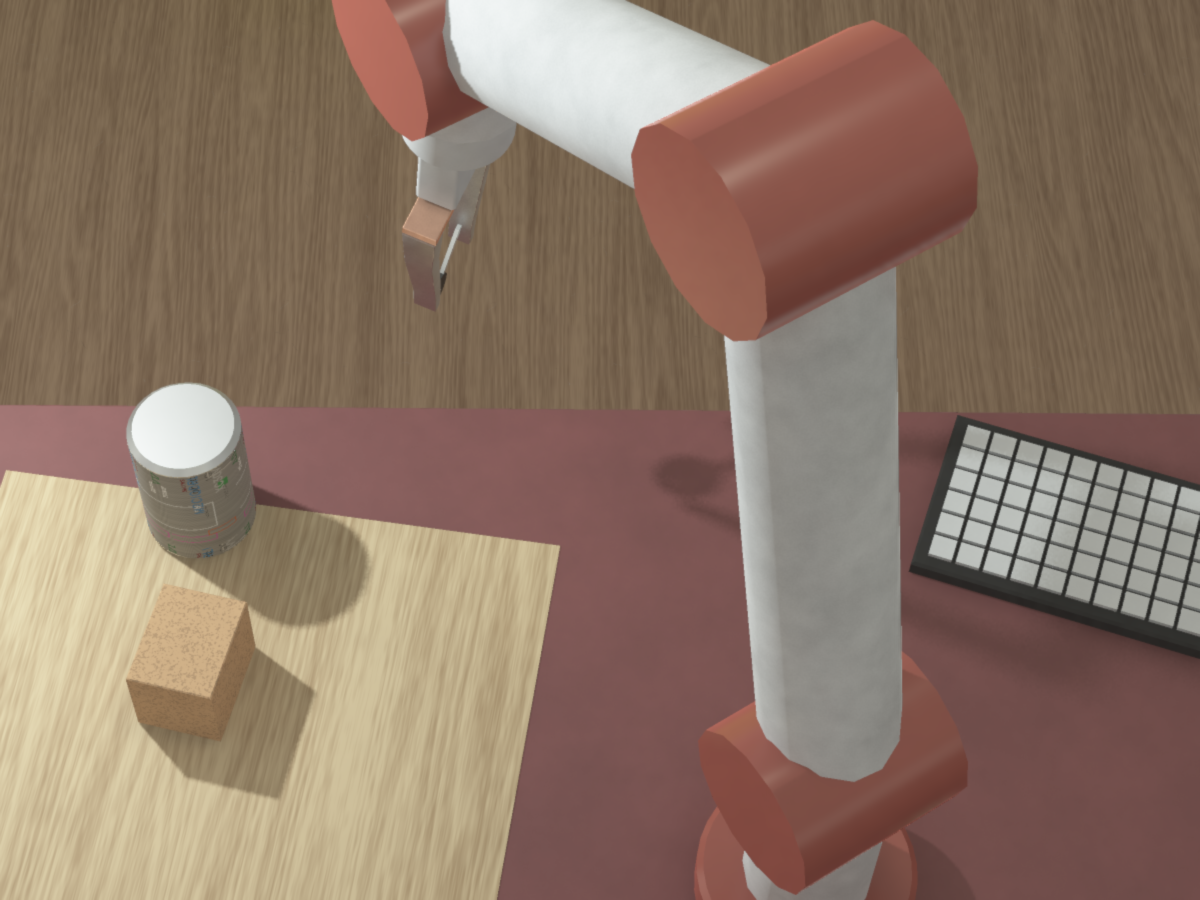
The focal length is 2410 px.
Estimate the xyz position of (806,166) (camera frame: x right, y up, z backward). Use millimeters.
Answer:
(86, 118, -1005)

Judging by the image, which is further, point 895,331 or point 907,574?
point 907,574

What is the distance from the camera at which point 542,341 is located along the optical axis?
2697 mm

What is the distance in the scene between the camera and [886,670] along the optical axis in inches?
49.75

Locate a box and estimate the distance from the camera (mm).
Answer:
[191,662], 1520 mm

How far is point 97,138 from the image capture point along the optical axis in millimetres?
2843

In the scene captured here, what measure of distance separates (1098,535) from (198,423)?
0.609 m

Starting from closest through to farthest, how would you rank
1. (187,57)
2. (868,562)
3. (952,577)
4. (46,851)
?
(868,562) < (46,851) < (952,577) < (187,57)

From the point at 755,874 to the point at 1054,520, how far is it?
0.362 m

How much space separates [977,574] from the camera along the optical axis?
162.5cm

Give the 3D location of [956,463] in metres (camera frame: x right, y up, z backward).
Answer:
(0.247, -0.009, -1.670)

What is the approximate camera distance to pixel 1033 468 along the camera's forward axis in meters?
1.669

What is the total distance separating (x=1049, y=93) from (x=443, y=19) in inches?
70.65

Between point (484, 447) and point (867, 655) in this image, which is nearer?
point (867, 655)

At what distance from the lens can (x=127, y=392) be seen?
2.645 meters

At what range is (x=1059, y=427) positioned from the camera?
170.9 cm

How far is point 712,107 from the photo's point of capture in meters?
1.023

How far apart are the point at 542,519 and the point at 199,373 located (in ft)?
3.579
